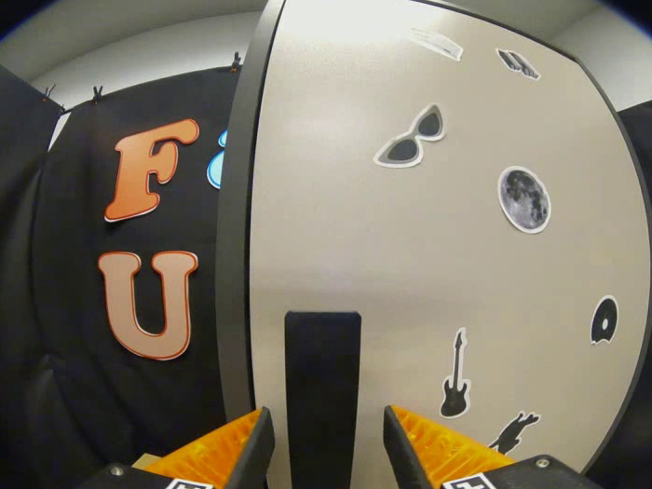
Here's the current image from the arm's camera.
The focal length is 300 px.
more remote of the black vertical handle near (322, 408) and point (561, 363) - Point (561, 363)
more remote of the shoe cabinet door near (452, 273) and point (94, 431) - Point (94, 431)
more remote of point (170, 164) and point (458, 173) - Point (170, 164)
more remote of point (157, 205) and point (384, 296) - Point (157, 205)
